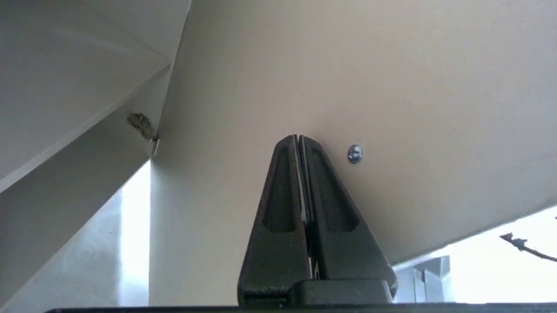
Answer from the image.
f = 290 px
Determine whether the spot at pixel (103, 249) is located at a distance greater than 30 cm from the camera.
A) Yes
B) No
A
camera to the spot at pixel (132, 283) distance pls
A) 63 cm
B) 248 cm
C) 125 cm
A
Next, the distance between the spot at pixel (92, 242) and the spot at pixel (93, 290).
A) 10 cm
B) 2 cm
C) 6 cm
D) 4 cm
A
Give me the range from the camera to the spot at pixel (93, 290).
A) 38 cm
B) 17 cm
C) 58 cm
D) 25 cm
C
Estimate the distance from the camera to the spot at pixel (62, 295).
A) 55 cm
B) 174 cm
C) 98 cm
A
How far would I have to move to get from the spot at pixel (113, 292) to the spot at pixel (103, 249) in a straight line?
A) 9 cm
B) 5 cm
A
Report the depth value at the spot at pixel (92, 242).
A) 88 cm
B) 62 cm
B
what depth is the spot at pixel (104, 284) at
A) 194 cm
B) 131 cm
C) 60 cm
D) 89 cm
C
